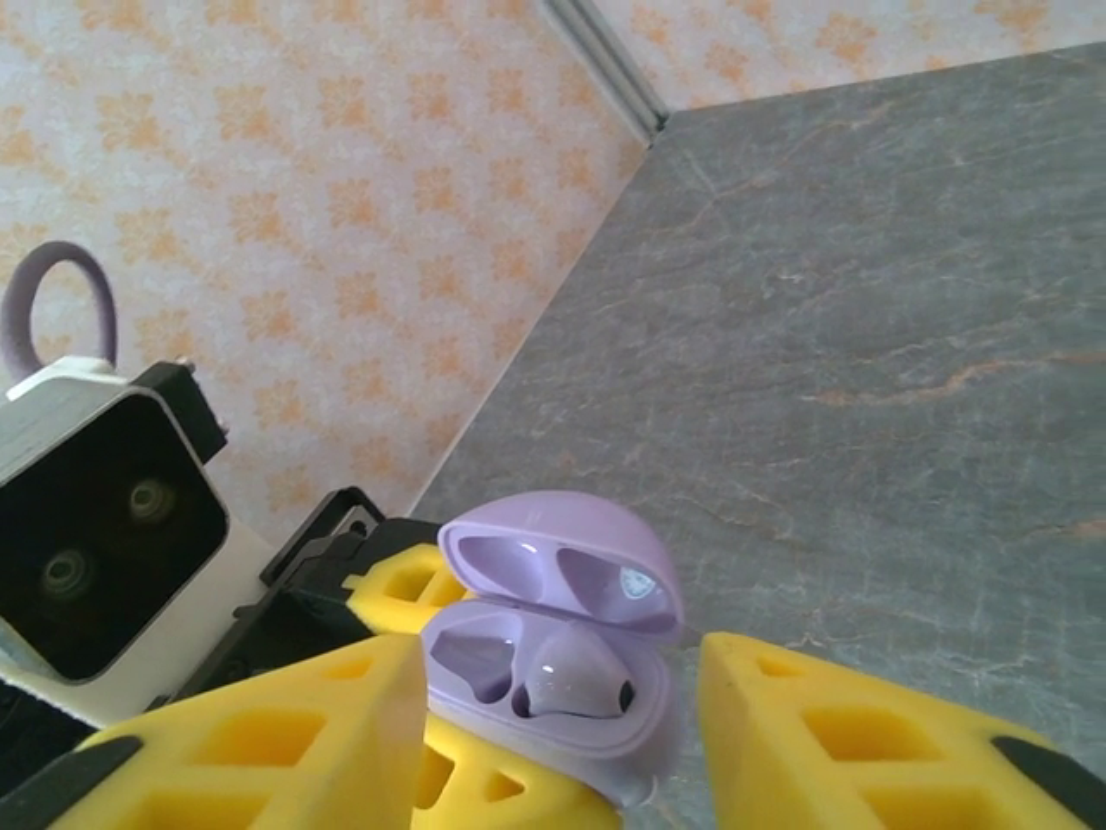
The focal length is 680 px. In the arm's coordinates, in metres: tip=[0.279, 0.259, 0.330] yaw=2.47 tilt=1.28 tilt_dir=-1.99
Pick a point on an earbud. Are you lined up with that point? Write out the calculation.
Earbud: pixel (578, 675)
Spot straight below the gripper: (616, 689)
Error right in the image: about -0.005 m
Error up in the image: about 0.002 m
Image right, in the arm's axes = (cos(yaw), sin(yaw)) = (cos(2.47), sin(2.47)) = (-0.783, 0.622)
Image up, in the arm's axes = (-sin(yaw), cos(yaw)) = (-0.622, -0.783)
Move = error right * image right + error up * image up = -0.005 * (-0.783, 0.622) + 0.002 * (-0.622, -0.783) = (0.003, -0.005) m
New position = tip + move = (0.279, 0.259) + (0.003, -0.005) = (0.282, 0.254) m
Length of the move = sqrt(0.003^2 + (-0.005)^2) = 0.006 m
Lined up (within 0.02 m)? 0.006 < 0.02, so yes
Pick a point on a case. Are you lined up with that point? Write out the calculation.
Case: pixel (559, 566)
Spot straight below the gripper: (616, 689)
Error right in the image: about -0.006 m
Error up in the image: about 0.020 m
Image right, in the arm's axes = (cos(yaw), sin(yaw)) = (cos(2.47), sin(2.47)) = (-0.783, 0.622)
Image up, in the arm's axes = (-sin(yaw), cos(yaw)) = (-0.622, -0.783)
Move = error right * image right + error up * image up = -0.006 * (-0.783, 0.622) + 0.020 * (-0.622, -0.783) = (-0.008, -0.019) m
New position = tip + move = (0.279, 0.259) + (-0.008, -0.019) = (0.271, 0.240) m
Length of the move = sqrt((-0.008)^2 + (-0.019)^2) = 0.021 m
Lined up (within 0.02 m)? 0.021 >= 0.02, so no
